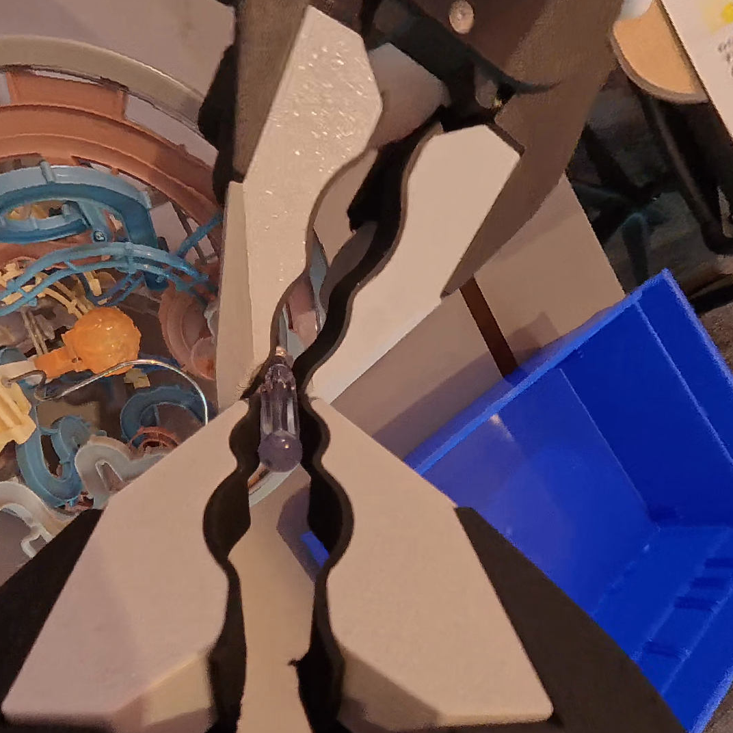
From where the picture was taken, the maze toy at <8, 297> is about 17.1 centimeters away.
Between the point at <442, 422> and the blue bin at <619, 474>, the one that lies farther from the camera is the blue bin at <619, 474>.
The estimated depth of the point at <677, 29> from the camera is 35.7 centimeters.
